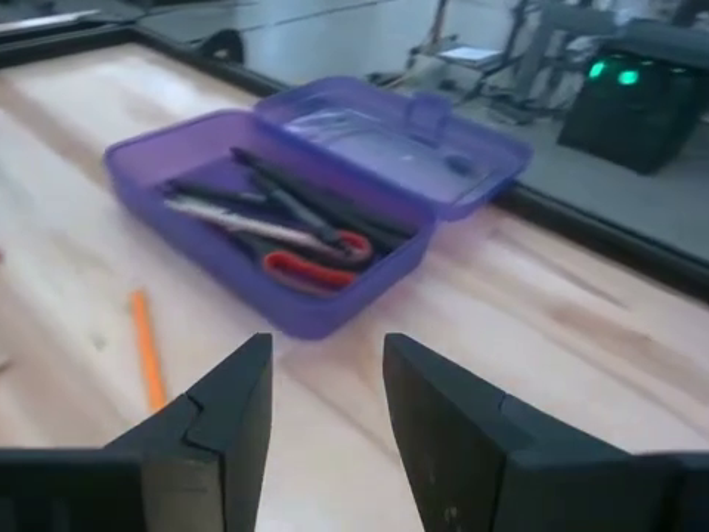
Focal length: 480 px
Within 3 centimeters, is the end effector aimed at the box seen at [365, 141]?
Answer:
No
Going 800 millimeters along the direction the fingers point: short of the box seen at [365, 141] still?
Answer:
No
